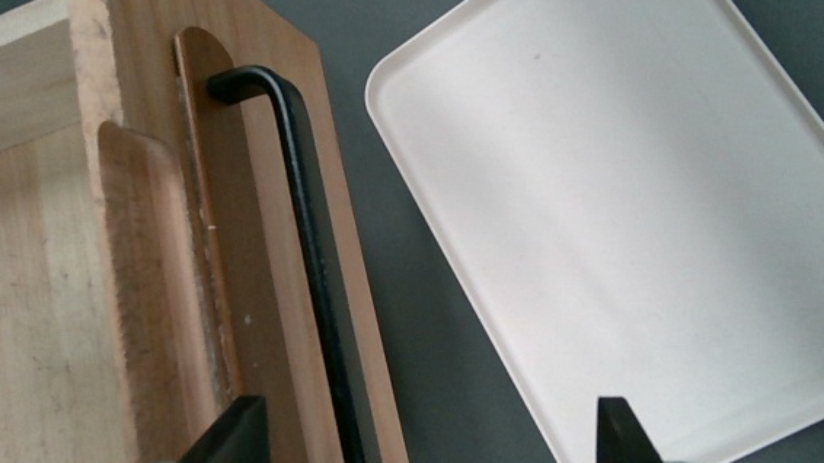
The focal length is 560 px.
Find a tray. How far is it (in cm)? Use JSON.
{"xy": [660, 232], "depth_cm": 39.3}
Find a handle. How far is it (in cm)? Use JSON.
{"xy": [242, 83], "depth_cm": 19.1}
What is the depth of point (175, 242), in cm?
16.7
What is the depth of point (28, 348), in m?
0.299
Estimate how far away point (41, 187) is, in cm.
30.6
